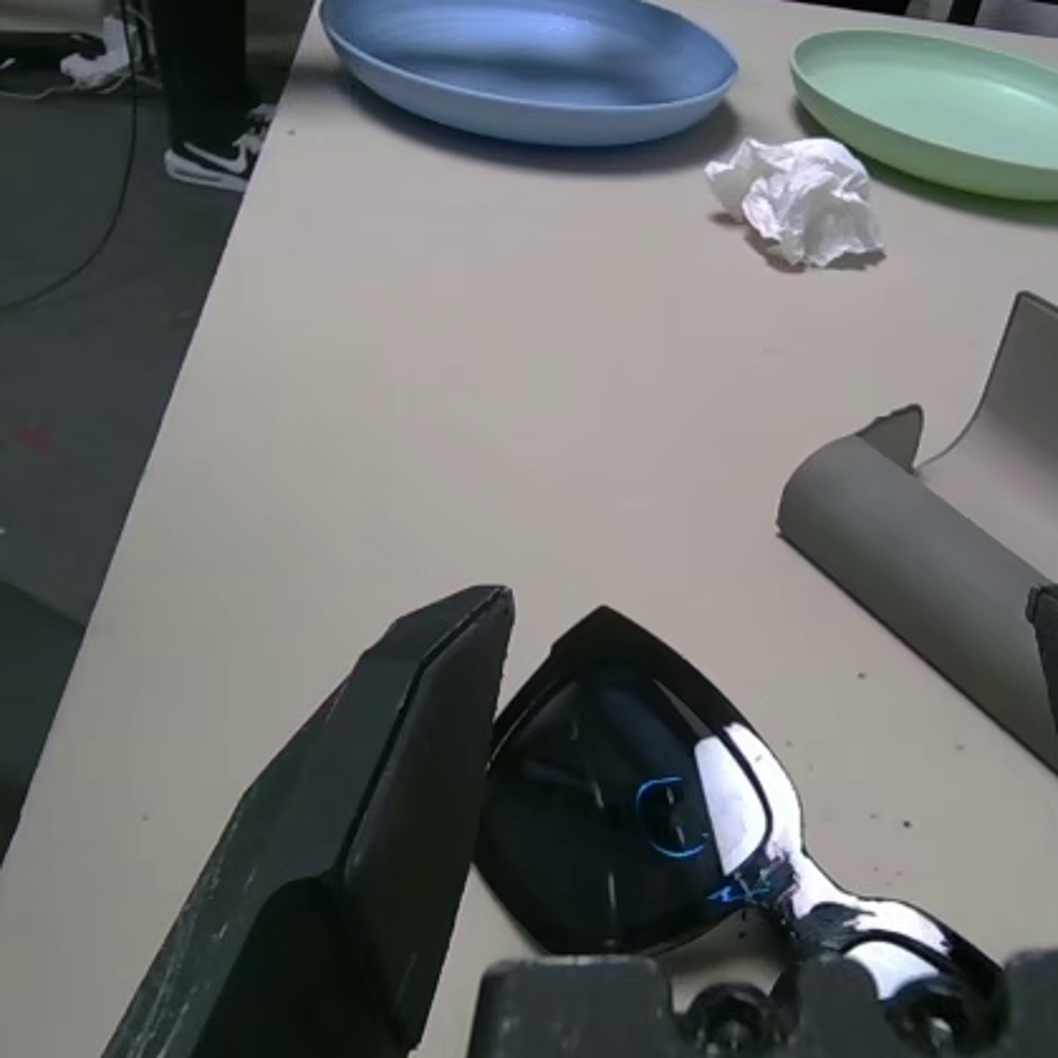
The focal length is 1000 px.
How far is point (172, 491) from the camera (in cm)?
23.1
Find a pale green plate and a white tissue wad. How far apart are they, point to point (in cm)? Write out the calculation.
Pale green plate: at (960, 114), depth ≈ 53.3 cm
White tissue wad: at (801, 190), depth ≈ 36.7 cm
Offset across the image ≈ 14.6 cm
Depth offset = 53.3 − 36.7 = 16.6 cm
Straight-line distance = √(offset across the image² + depth offset²) = √(14.6² + 16.6²) = 22.1 cm
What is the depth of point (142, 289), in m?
1.46
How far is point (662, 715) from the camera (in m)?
0.19
